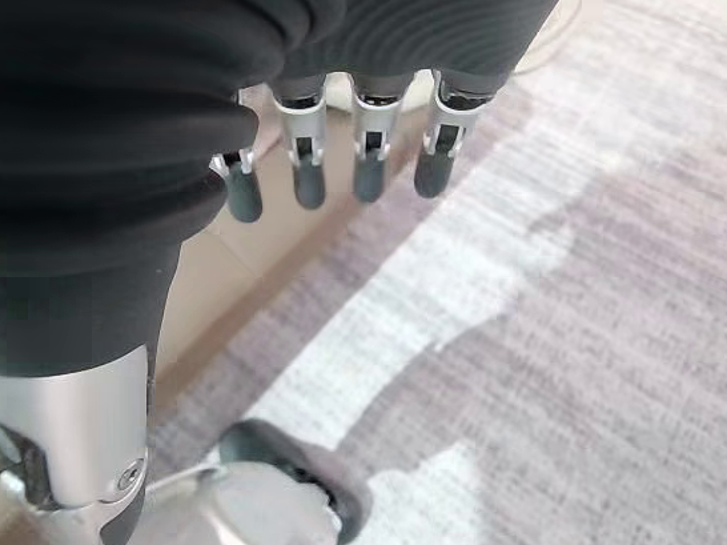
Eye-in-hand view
What is the true 3D distance from pixel <486, 412> to pixel <361, 128>?
About 0.512 metres
So how much further back is pixel <486, 412> than pixel <171, 224>, then?
About 0.514 metres
Which one is farther, camera-wise: pixel <663, 353> or pixel <333, 1>?
Pixel <663, 353>
Please report the distance between the lens and pixel <444, 332>.
About 0.617 metres
Does pixel <361, 128> lie farther from the camera than pixel <362, 11>? Yes or no?
Yes
If you stretched a string from pixel <663, 353> straight to pixel <333, 1>, how long would it be?
About 0.729 metres
